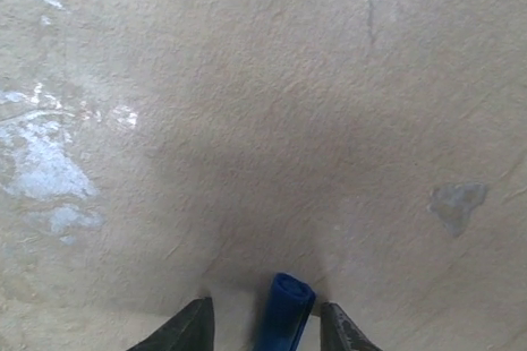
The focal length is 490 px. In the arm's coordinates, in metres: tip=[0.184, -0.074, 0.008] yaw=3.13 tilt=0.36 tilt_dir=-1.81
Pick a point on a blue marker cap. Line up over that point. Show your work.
Blue marker cap: at (291, 298)
Spot straight below the gripper: (264, 311)
Offset right in the image ≈ 0.008 m
Offset up in the image ≈ 0.007 m
Image right, in the arm's axes = (cos(yaw), sin(yaw)) = (cos(3.13), sin(3.13)) = (-1.000, 0.012)
Image up, in the arm's axes = (-sin(yaw), cos(yaw)) = (-0.012, -1.000)
Move = offset right · image right + offset up · image up = 0.008 · (-1.000, 0.012) + 0.007 · (-0.012, -1.000) = (-0.008, -0.007) m
Target = tip + move = (0.184, -0.074) + (-0.008, -0.007) = (0.176, -0.081) m
Distance to move = √((-0.008)² + (-0.007)²) = 0.011 m
Already lined up (within 0.02 m)? 0.011 < 0.02, so yes
